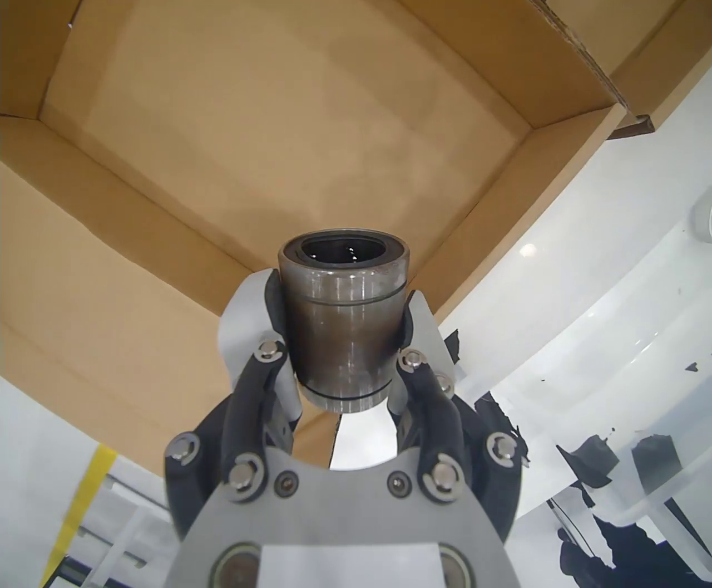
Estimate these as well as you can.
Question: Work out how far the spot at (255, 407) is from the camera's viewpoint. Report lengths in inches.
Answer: about 2.9 inches

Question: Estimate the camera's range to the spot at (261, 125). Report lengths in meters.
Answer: about 0.176 meters

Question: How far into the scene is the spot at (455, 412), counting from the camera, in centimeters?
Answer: about 7.3 centimeters

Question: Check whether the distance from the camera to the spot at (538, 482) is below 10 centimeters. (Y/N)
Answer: N

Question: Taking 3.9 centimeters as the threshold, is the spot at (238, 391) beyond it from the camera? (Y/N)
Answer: Y

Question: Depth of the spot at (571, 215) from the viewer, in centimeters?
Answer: about 18.7 centimeters

